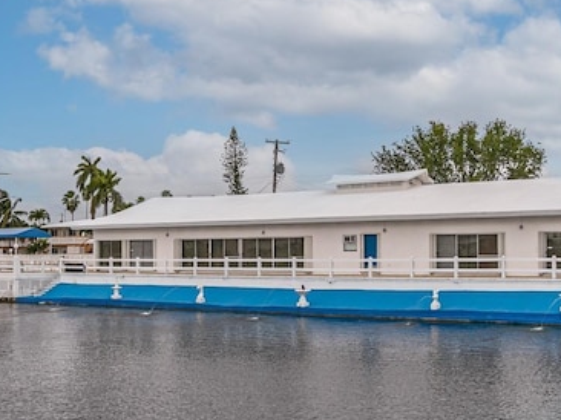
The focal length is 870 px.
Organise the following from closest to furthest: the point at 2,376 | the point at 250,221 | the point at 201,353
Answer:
1. the point at 2,376
2. the point at 201,353
3. the point at 250,221

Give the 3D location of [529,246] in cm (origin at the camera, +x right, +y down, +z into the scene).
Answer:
(988, 144, 3471)

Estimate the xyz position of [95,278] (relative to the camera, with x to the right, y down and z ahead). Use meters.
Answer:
(-9.06, 3.35, 42.66)

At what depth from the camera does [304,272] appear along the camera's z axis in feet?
124

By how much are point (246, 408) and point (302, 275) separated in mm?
23969

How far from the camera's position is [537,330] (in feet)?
92.3

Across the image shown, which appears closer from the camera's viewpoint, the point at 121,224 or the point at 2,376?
the point at 2,376

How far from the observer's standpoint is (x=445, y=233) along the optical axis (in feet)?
120

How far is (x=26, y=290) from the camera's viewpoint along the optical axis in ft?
145

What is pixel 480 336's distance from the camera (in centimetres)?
2660

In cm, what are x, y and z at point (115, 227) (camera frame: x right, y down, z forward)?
(-858, 93, 4540)

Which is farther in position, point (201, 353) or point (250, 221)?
point (250, 221)

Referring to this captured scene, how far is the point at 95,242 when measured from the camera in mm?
47255

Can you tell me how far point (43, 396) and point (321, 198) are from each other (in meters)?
29.2

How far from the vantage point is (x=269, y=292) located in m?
37.1

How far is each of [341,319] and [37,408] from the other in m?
19.0

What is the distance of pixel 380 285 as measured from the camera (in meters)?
35.1

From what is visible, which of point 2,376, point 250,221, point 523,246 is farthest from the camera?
point 250,221

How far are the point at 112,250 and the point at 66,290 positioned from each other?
4.78 metres

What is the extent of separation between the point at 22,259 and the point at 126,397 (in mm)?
32610

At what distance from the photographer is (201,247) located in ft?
143

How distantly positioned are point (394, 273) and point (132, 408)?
22961 mm

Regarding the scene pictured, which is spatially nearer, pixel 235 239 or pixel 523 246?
pixel 523 246
